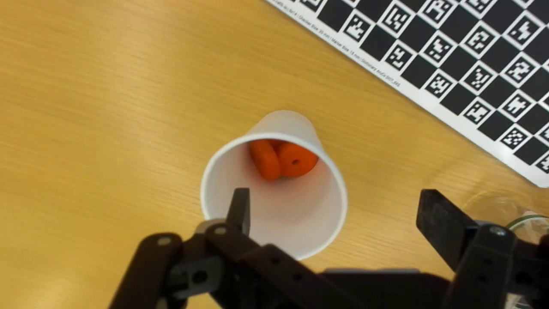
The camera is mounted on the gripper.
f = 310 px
Can you measure the spot at (338, 154) to the white cup at (295, 214)? Answer in cm. A rough figure will do. Just the number.
=> 8
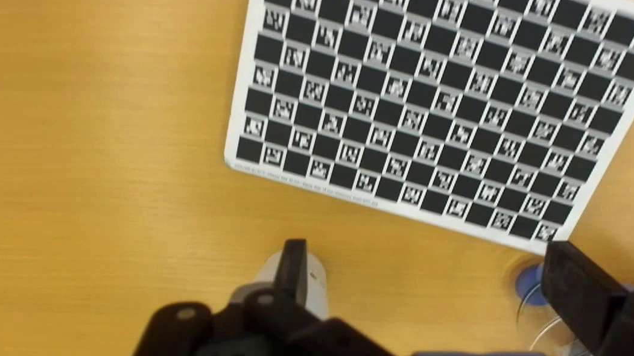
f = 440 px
Can you measure the spot at (493, 188) to the spot at (528, 34)? Answer in cm. A rough figure will do. Just the number.
=> 12
